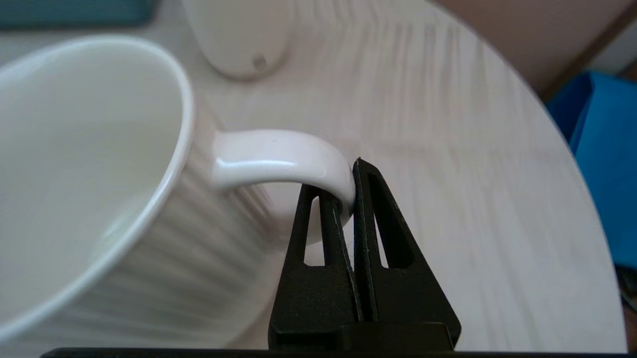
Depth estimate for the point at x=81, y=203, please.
126 mm.
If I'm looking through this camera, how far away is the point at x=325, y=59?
263 mm.
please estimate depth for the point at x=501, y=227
190 mm.
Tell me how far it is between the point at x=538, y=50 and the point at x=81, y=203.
565 mm.
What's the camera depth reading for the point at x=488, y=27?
434 mm.
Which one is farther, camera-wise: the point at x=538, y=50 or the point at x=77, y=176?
The point at x=538, y=50.
